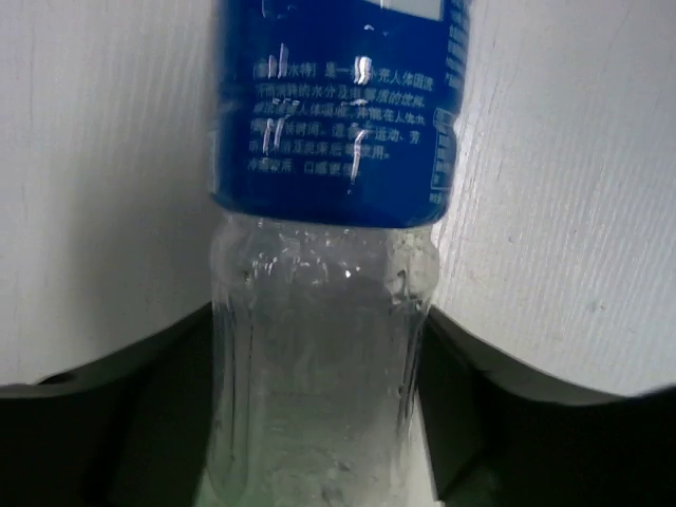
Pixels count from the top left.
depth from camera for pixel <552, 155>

Roughly 5.8 inches

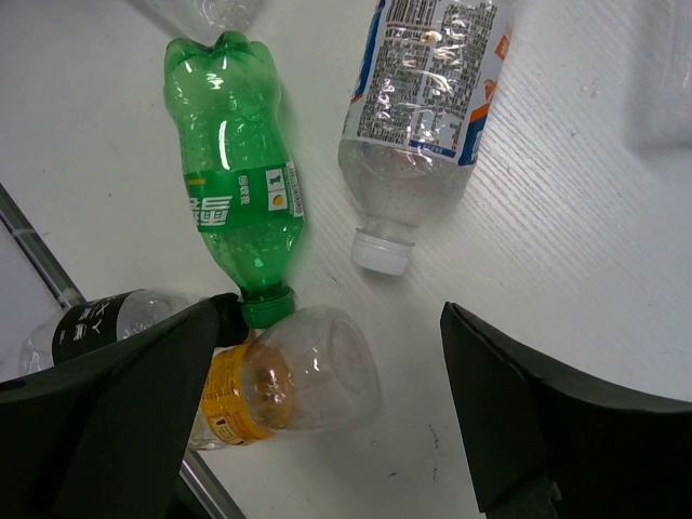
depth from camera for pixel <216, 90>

Roughly 8.3 inches

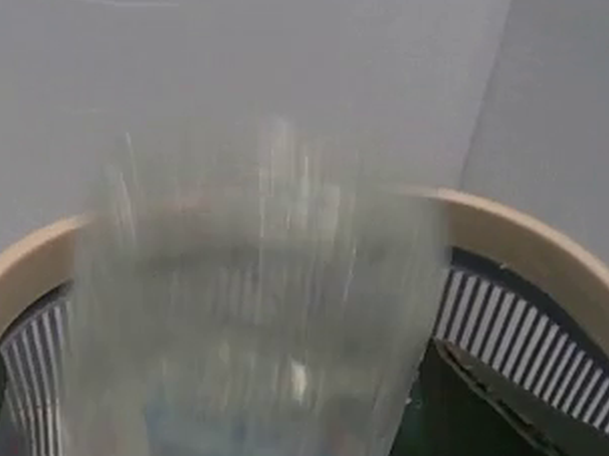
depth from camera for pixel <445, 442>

Roughly 5.4 inches

